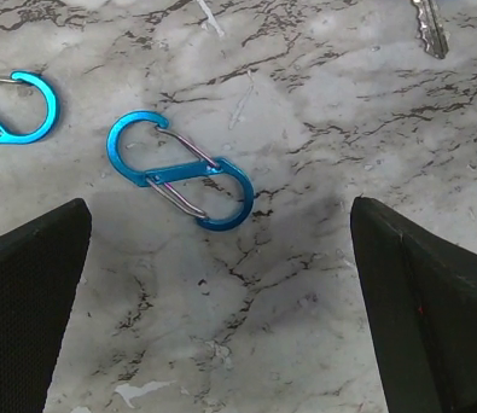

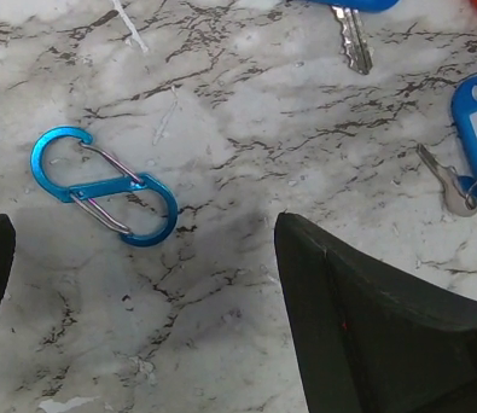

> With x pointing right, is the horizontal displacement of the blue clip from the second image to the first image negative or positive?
positive
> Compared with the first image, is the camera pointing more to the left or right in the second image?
right
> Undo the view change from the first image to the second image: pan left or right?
left
